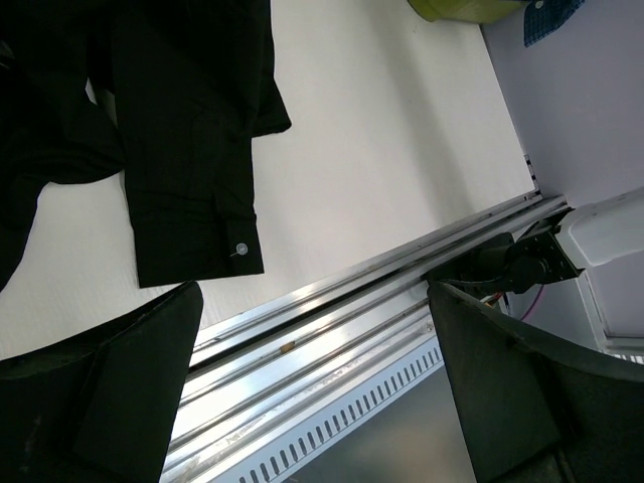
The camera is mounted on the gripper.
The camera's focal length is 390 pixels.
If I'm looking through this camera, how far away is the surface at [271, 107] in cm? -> around 41.8 cm
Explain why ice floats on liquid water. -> Ice floats because water expands as it freezes, making ice less dense than liquid water.
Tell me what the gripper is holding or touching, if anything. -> The gripper doesn't appear to be holding anything.
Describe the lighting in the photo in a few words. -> Dim and uneven, with bright metal reflections.
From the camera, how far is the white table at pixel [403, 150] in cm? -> around 54.0 cm
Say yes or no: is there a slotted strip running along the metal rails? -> Yes, a strip with a row of slots runs alongside the metal rails.
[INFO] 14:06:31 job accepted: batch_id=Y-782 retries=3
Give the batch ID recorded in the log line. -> Y-782
